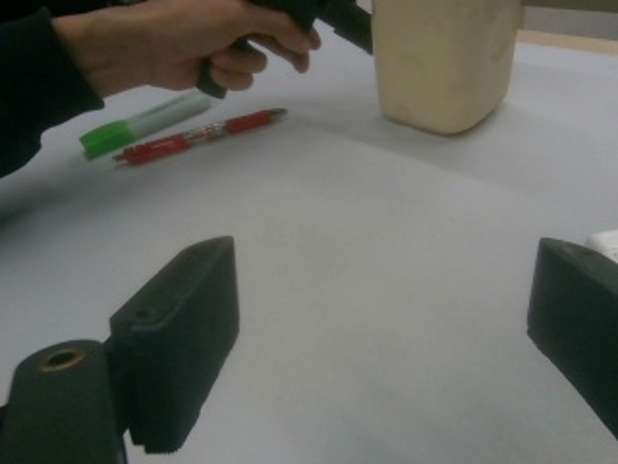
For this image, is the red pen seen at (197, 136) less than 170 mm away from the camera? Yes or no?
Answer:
no
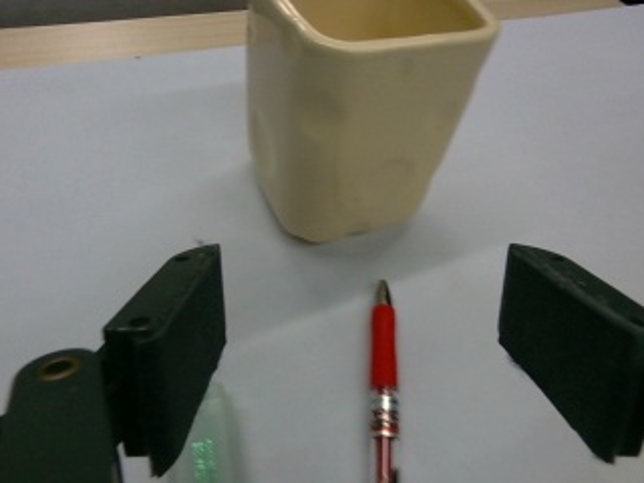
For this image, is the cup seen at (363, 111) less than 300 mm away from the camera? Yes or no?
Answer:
yes
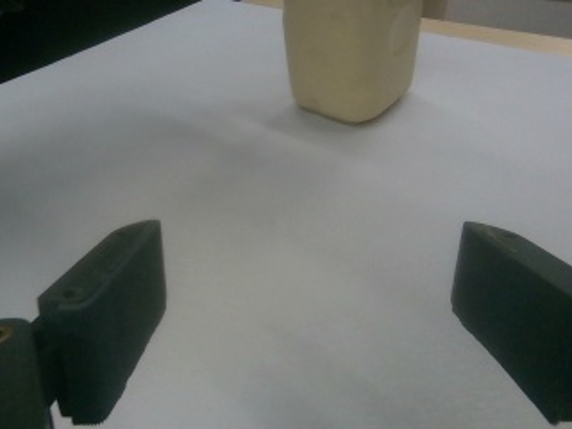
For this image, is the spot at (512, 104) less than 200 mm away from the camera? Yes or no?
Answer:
no
